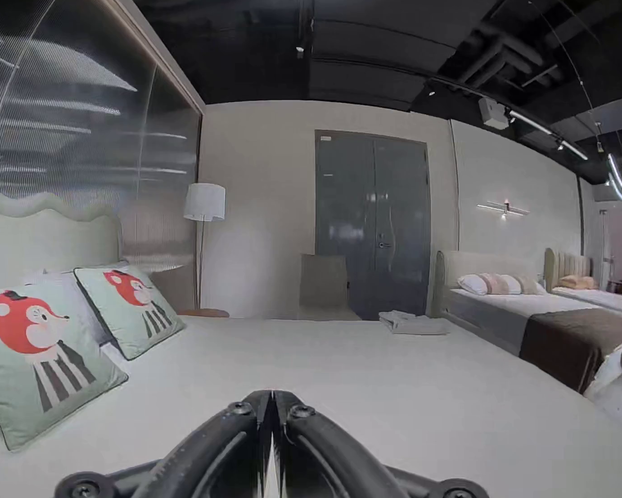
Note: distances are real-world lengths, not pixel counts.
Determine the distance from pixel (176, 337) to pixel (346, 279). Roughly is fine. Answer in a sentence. distance from pixel (176, 337) to pixel (346, 279) is roughly 141 cm
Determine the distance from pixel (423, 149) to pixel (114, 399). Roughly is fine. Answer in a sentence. distance from pixel (423, 149) to pixel (114, 399) is roughly 370 cm
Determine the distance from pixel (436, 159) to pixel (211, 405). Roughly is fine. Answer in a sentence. distance from pixel (436, 159) to pixel (211, 405) is roughly 357 cm
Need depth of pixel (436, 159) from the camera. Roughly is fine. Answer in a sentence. Pixel (436, 159) sits 307 cm from the camera.
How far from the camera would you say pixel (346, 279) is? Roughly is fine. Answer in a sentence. The estimated depth of pixel (346, 279) from the camera is 204 cm.
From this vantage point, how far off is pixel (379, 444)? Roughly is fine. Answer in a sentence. In this image, the depth of pixel (379, 444) is roughly 40 cm.
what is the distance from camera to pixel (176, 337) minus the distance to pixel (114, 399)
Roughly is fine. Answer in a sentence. Relative to pixel (114, 399), pixel (176, 337) is further back by 50 cm.
